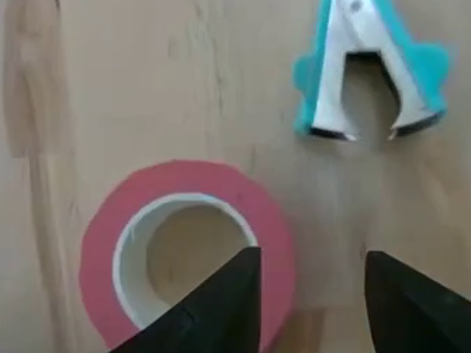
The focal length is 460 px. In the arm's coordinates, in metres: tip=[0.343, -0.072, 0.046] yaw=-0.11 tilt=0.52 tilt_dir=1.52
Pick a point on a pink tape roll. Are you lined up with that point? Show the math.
Pink tape roll: pixel (187, 259)
Going straight down, the gripper lands at: (308, 269)
Gap right in the picture ≈ -0.040 m
Gap up in the picture ≈ 0.004 m
Picture right, in the arm's axes = (cos(yaw), sin(yaw)) = (cos(-0.11), sin(-0.11)) = (0.994, -0.110)
Picture up, in the arm's axes = (-sin(yaw), cos(yaw)) = (0.110, 0.994)
Move = gap right × picture right + gap up × picture up = -0.040 × (0.994, -0.110) + 0.004 × (0.110, 0.994) = (-0.039, 0.008) m
New position = tip + move = (0.343, -0.072) + (-0.039, 0.008) = (0.304, -0.064) m
Length of the move = √((-0.039)² + 0.008²) = 0.040 m
Lined up (within 0.02 m)? 0.040 ≥ 0.02, so no
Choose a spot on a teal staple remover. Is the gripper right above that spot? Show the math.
Teal staple remover: pixel (352, 20)
Going straight down, the gripper lands at: (308, 269)
Gap right in the picture ≈ 0.014 m
Gap up in the picture ≈ 0.075 m
Picture right, in the arm's axes = (cos(yaw), sin(yaw)) = (cos(-0.11), sin(-0.11)) = (0.994, -0.110)
Picture up, in the arm's axes = (-sin(yaw), cos(yaw)) = (0.110, 0.994)
Move = gap right × picture right + gap up × picture up = 0.014 × (0.994, -0.110) + 0.075 × (0.110, 0.994) = (0.022, 0.073) m
New position = tip + move = (0.343, -0.072) + (0.022, 0.073) = (0.365, 0.001) m
Length of the move = √(0.022² + 0.073²) = 0.076 m
Lined up (within 0.02 m)? 0.076 ≥ 0.02, so no
